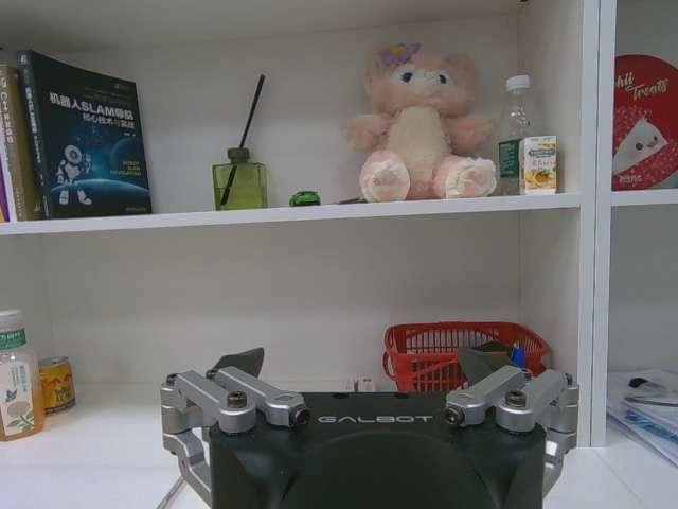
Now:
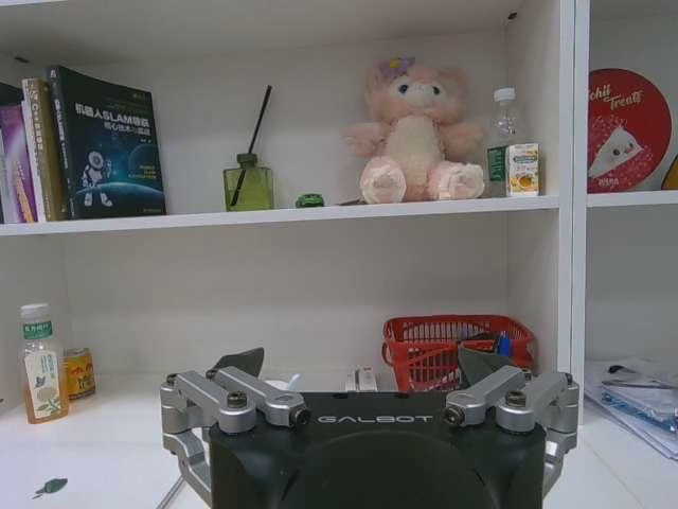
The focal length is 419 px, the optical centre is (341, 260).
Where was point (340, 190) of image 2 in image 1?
[338, 187]
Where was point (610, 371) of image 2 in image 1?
[632, 385]
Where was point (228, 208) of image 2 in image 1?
[218, 207]
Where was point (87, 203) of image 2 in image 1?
[63, 201]
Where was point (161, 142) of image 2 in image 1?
[146, 136]
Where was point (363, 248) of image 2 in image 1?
[363, 250]
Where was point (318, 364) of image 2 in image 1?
[314, 374]
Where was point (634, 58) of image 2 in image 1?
[657, 45]
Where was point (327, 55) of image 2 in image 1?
[325, 42]
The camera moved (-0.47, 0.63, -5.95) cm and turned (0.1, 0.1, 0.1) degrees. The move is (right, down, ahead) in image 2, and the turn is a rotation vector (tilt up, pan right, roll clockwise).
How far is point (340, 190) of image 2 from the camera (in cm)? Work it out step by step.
Same point in image 1: (338, 187)
Lens distortion: small
With the camera's turn undone = (338, 187) rotated by (-0.1, -0.1, -0.1) degrees = (337, 188)
Shift in x = 337 − 340 = -3 px, too small to triangulate
Estimated depth ≈ 85.5 cm
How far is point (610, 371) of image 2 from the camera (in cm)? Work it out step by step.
Same point in image 1: (632, 385)
Lens distortion: small
With the camera's turn undone = (632, 385) rotated by (-0.1, -0.1, -0.1) degrees = (631, 385)
Shift in x = 631 − 610 = 21 px
Pixels from centre = 631 − 341 = 290 px
Depth = (focal length × move right − pixels from centre × move ahead) ÷ shift = (419 × (-0.47) − 290 × (-5.95)) ÷ 21 = (-196.93 − (-1725.5)) ÷ 21 = 1528.57 ÷ 21 = 72.8 cm
